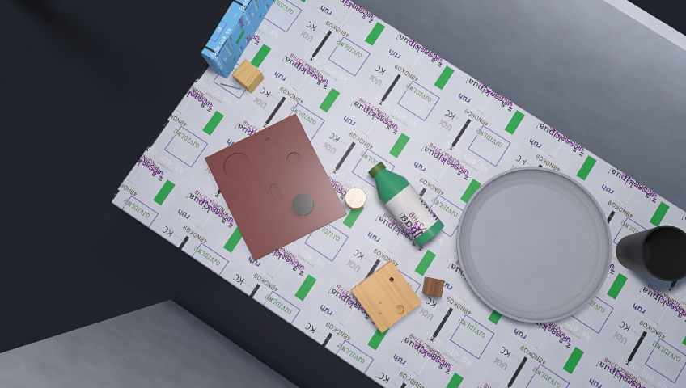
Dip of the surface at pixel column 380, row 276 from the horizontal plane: 1 deg
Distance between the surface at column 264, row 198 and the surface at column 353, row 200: 6.2 in
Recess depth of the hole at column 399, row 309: 0.5 in
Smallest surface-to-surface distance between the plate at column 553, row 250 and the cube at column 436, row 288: 1.4 in
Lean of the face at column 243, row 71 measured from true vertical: 90 deg
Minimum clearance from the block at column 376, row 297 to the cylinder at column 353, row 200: 4.1 in
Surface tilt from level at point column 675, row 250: 81 deg
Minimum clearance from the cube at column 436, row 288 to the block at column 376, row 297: 0.4 in
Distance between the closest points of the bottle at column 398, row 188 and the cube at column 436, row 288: 2.1 in
